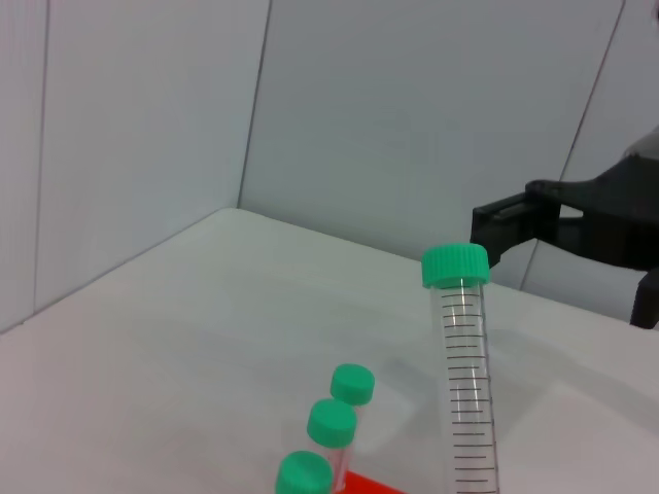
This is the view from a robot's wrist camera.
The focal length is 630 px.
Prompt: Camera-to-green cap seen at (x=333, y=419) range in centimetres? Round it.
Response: 27 cm

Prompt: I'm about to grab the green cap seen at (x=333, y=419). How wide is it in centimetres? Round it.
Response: 2 cm

